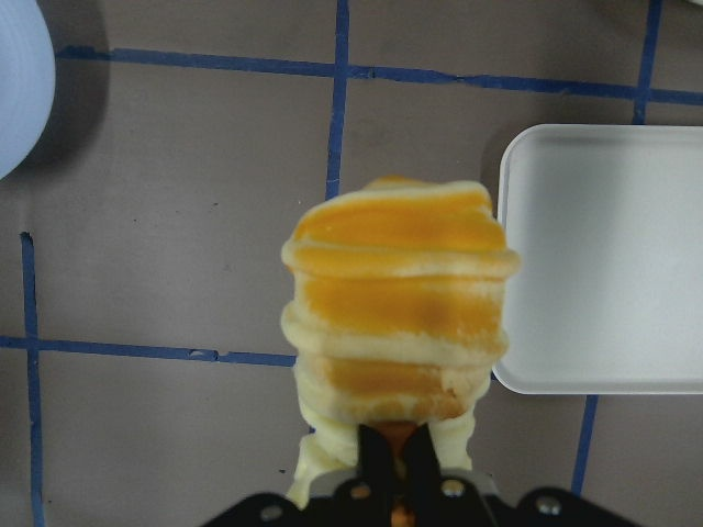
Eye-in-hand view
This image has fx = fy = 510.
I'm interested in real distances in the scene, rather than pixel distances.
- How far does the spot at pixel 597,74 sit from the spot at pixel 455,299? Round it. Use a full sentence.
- The spot at pixel 455,299 and the spot at pixel 597,74 sit about 0.34 metres from each other.
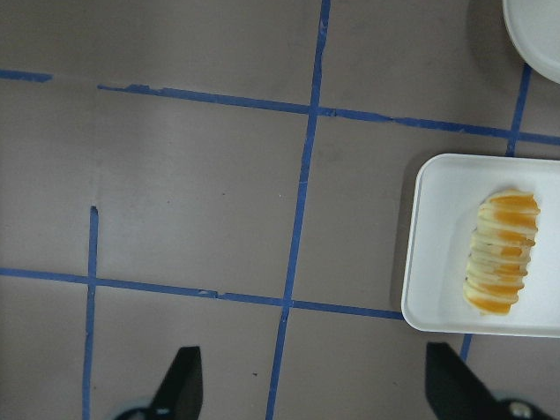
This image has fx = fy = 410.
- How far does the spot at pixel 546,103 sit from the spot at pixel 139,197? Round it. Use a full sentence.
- The spot at pixel 139,197 and the spot at pixel 546,103 sit about 0.49 metres from each other.
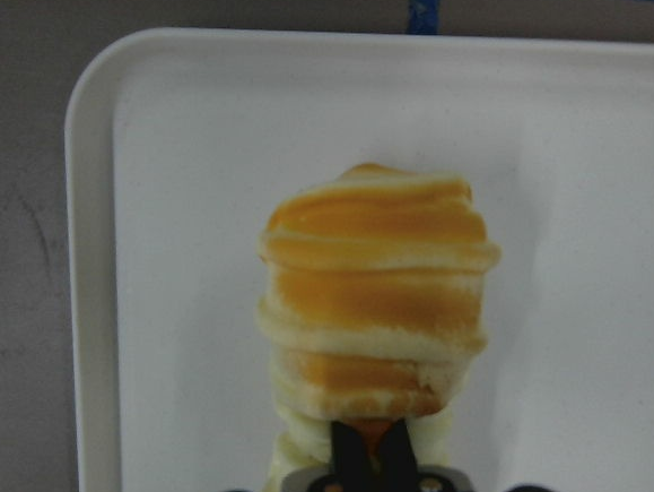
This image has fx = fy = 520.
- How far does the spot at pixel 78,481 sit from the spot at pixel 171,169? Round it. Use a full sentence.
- The spot at pixel 171,169 and the spot at pixel 78,481 sit about 0.13 metres from each other.
